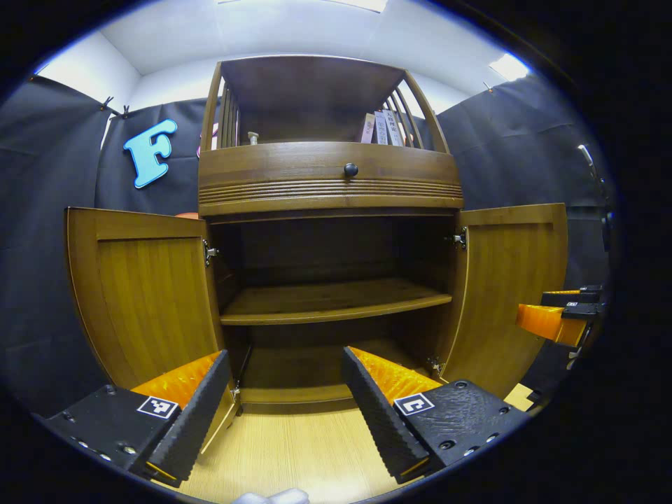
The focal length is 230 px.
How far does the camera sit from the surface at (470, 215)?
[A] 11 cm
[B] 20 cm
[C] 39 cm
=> [C] 39 cm
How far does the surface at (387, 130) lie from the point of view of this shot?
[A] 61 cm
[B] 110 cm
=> [A] 61 cm
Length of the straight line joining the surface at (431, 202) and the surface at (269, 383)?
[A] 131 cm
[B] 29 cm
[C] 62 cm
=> [C] 62 cm
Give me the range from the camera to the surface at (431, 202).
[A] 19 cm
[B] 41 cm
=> [B] 41 cm
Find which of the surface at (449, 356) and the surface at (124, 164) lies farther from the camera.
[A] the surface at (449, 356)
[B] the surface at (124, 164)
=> [B] the surface at (124, 164)
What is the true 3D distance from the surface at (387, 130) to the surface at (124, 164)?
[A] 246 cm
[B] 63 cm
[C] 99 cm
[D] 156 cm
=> [C] 99 cm
